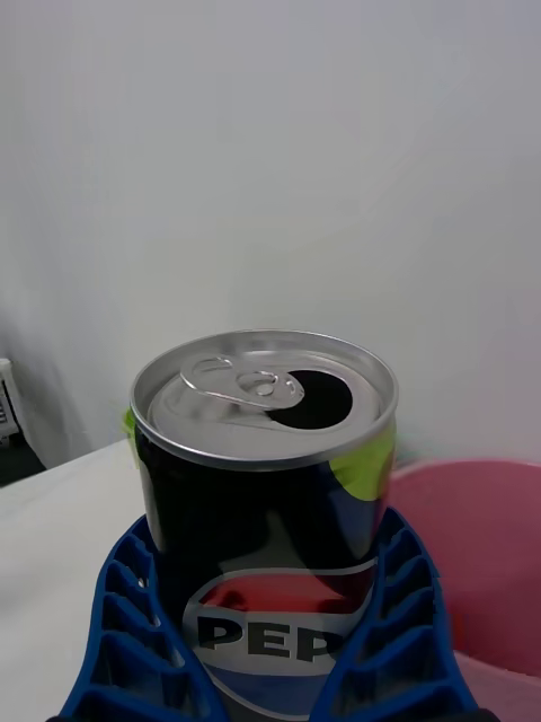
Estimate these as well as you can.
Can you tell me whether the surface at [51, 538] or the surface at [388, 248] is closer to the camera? surface at [388, 248]
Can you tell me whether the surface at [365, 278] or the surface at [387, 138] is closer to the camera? surface at [387, 138]
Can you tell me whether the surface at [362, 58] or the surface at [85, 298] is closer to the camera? surface at [362, 58]
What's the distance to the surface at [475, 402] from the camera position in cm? 33.8
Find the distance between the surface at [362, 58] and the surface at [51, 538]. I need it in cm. 72.6
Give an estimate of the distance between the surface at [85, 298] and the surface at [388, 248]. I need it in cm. 85.0
